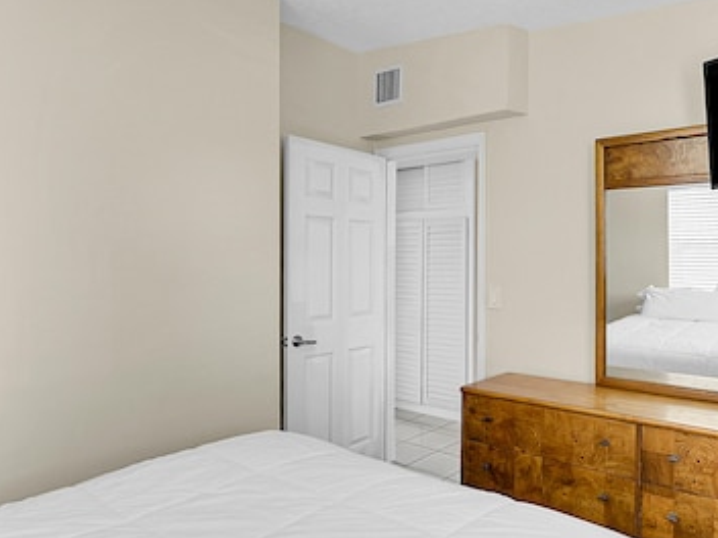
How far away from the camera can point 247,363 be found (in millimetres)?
2930

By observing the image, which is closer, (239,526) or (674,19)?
(239,526)

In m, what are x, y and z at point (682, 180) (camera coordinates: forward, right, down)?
(2.55, 1.49, -0.41)

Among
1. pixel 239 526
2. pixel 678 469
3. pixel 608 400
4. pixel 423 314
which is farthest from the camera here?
pixel 423 314

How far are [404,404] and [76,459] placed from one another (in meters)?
3.10

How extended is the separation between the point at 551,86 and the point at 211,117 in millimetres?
1734

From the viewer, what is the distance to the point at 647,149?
2678mm

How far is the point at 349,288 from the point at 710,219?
2.02 metres

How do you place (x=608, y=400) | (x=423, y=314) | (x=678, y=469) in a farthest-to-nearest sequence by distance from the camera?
(x=423, y=314)
(x=608, y=400)
(x=678, y=469)

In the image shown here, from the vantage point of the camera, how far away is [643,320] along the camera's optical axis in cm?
270

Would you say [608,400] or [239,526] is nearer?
[239,526]

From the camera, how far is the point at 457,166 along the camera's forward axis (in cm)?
454

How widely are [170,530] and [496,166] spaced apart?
8.24 feet

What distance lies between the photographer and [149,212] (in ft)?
8.54

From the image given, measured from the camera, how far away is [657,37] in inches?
106

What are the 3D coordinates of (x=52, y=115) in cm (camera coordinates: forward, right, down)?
(235, -105, -55)

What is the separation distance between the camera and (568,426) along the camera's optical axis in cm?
250

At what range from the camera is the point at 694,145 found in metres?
2.52

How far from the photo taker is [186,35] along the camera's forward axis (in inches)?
107

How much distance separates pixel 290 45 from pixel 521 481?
2618 mm

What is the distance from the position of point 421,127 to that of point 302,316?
1.30 m

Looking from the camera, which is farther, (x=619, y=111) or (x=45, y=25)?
(x=619, y=111)

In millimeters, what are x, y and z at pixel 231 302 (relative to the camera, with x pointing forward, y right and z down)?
(2870, -548, 150)
